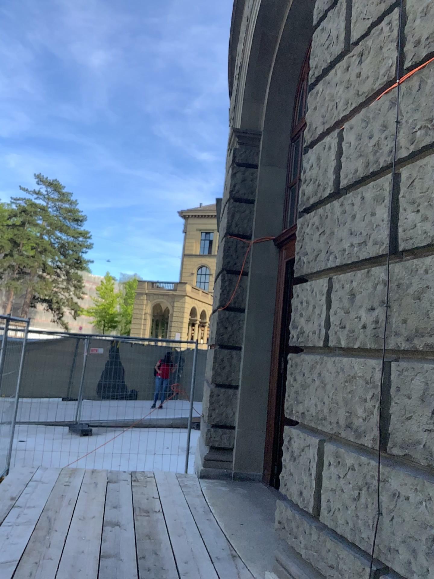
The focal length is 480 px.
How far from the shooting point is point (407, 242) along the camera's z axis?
2441 millimetres

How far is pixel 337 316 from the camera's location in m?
2.96

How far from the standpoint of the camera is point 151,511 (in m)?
4.59

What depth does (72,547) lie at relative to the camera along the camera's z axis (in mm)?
3695

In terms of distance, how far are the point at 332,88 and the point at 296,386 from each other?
2.10 metres

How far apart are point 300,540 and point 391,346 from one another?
1.43 m

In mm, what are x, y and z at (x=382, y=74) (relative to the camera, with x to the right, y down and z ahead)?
(983, -1236, 2873)

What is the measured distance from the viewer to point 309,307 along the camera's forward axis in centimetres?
330

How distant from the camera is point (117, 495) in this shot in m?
4.97

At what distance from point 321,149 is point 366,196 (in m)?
0.78

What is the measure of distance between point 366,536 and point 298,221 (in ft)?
6.85

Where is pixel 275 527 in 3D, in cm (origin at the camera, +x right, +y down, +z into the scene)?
(41, 169, 336)

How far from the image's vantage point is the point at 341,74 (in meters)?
3.31

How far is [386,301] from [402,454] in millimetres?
755

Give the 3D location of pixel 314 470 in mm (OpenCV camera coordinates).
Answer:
(599, 1142, 2959)

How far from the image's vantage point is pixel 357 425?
2623 millimetres

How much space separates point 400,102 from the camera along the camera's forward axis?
264cm
